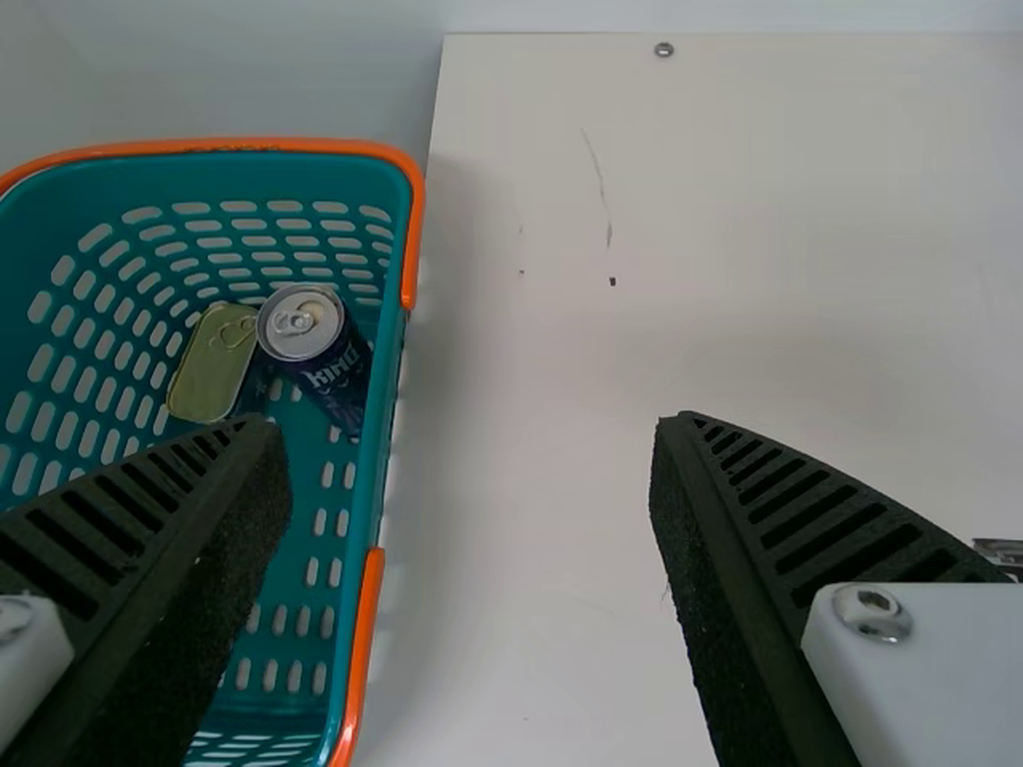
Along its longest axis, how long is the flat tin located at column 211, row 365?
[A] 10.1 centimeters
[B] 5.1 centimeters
[A]
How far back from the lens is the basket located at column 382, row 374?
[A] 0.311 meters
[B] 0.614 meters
[A]
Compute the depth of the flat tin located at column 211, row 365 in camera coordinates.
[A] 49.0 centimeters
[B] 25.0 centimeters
[A]
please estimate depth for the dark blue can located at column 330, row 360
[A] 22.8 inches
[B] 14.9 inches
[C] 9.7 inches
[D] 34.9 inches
[B]
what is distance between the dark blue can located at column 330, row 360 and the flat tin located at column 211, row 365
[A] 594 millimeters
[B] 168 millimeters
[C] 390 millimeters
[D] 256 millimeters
[B]
